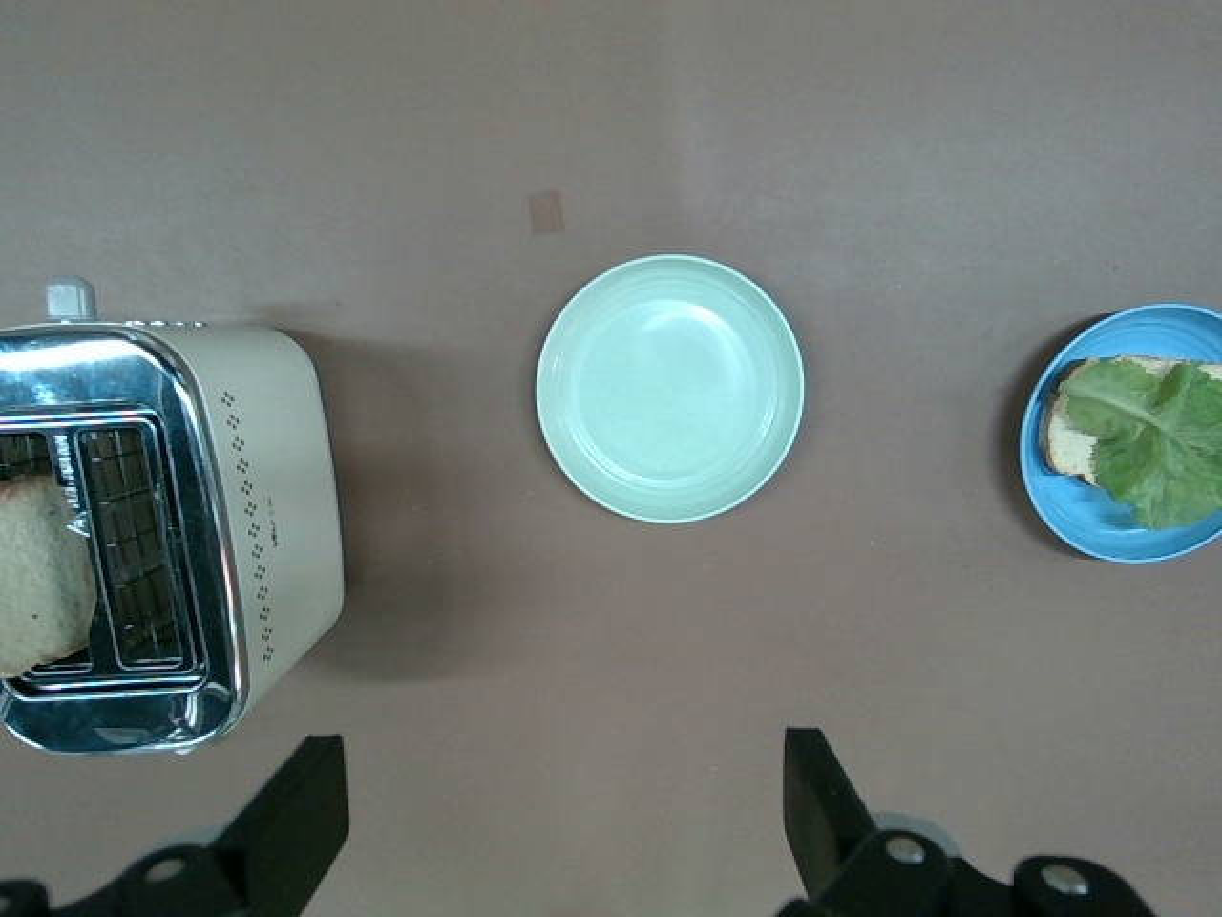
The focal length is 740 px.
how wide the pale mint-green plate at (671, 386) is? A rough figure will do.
202 millimeters

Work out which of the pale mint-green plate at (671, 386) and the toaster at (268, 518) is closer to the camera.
The toaster

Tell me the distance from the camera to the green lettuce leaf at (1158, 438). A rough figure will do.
538 millimeters

